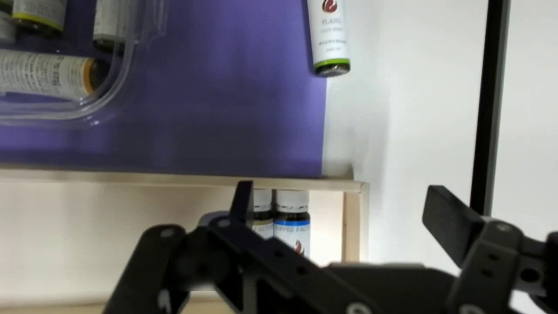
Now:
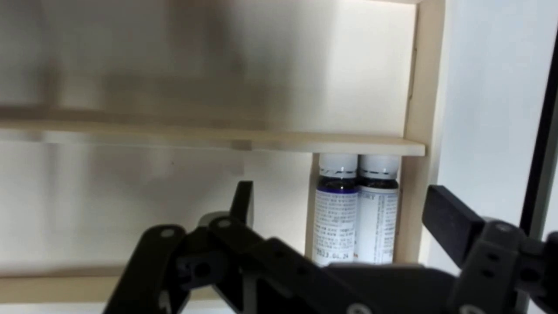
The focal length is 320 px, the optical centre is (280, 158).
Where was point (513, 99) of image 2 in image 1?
[435, 255]
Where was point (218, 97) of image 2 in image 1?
hidden
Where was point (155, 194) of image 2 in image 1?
out of view
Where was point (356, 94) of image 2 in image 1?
hidden
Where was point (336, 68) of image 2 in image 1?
hidden
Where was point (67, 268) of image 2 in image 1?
out of view
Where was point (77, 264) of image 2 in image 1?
out of view
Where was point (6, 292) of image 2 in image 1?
out of view
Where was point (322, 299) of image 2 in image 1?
on the gripper
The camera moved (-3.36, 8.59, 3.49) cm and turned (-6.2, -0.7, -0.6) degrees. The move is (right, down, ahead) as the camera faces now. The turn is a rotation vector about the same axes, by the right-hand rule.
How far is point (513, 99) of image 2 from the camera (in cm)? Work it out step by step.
In image 1: (435, 255)
Lens distortion: small
Without the rotation = (435, 255) rotated by (6.2, 0.7, 0.6) degrees = (435, 220)
Parallax in y = 220 - 99 = 121 px
Pixels from centre = 220 - 158 = 62 px
Depth = (focal length × move down - pixels from centre × move ahead) / parallax = (320 × 8.59 - 62 × 3.49) / 121 = (2748.8 - 216.38) / 121 = 2532.42 / 121 = 20.9 cm
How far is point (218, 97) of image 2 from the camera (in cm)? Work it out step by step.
In image 1: hidden, so can't triangulate
Estimated depth ≈ 18.1 cm
